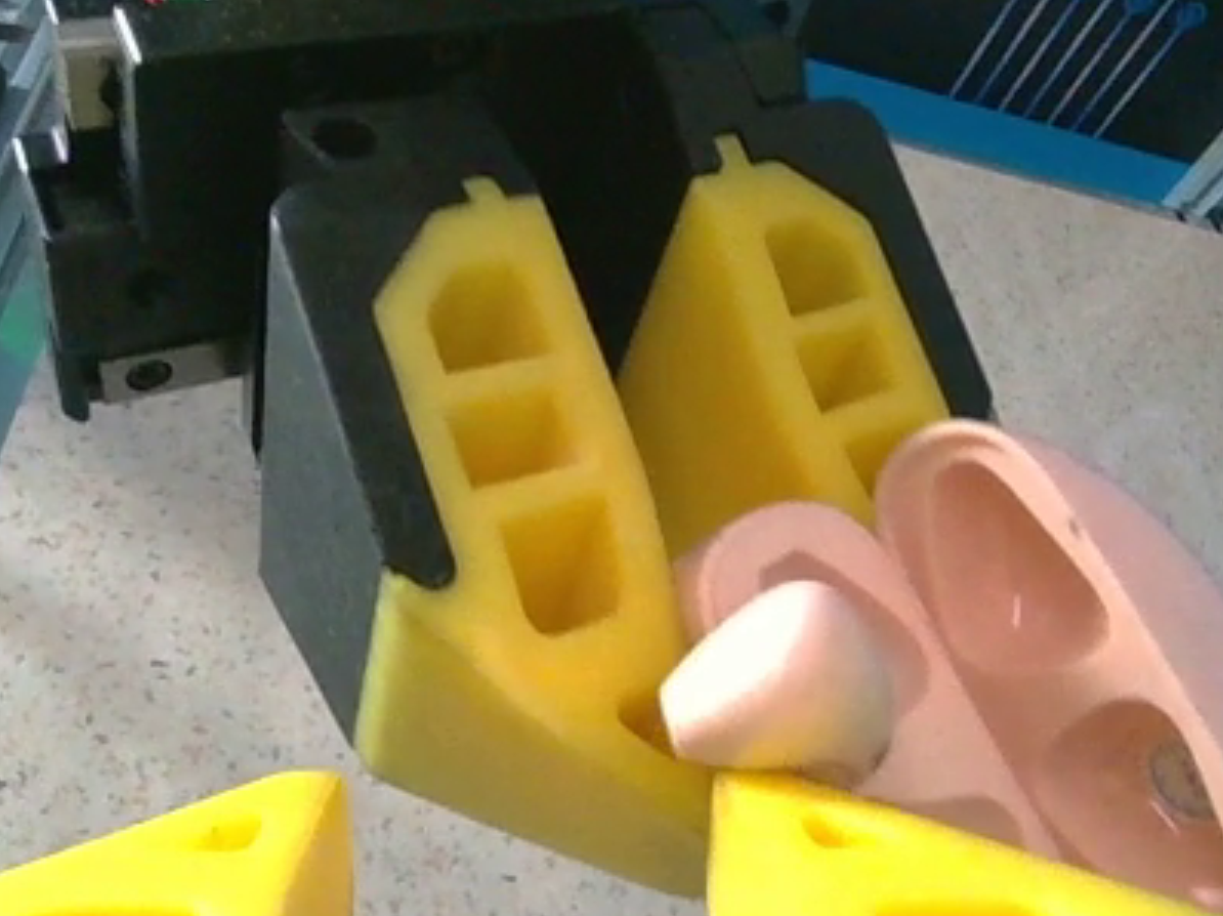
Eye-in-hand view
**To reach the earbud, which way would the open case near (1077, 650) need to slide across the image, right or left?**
left

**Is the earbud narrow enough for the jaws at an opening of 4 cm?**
Yes.

